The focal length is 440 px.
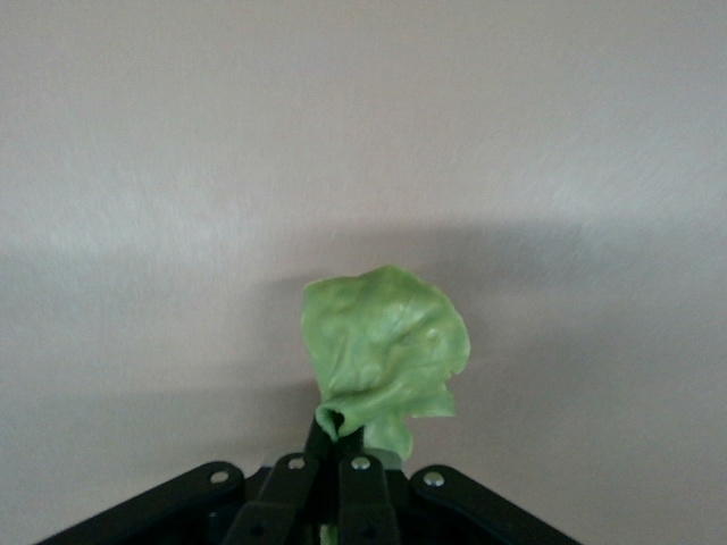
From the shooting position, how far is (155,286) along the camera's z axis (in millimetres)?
187

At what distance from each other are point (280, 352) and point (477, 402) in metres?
0.093

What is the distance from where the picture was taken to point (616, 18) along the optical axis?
0.629ft

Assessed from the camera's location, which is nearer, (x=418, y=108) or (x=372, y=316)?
(x=372, y=316)

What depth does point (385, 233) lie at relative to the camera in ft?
0.632

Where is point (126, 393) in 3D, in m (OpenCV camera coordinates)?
(-0.104, 0.050, 0.190)

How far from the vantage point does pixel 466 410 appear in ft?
0.665

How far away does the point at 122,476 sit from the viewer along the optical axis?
0.193 metres

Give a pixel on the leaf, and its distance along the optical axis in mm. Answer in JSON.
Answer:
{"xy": [385, 355], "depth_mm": 131}

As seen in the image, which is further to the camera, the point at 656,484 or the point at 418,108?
the point at 656,484

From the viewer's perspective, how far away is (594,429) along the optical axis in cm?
20.9

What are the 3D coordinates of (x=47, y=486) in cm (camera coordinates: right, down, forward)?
(-14.0, 9.1, 19.1)

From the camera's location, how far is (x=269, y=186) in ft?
0.613

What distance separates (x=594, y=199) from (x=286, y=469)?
0.173m

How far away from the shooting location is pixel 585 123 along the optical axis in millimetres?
195

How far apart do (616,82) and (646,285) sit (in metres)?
0.093

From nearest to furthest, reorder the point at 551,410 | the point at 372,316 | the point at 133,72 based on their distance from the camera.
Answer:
the point at 372,316 < the point at 133,72 < the point at 551,410

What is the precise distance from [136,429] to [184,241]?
86 mm
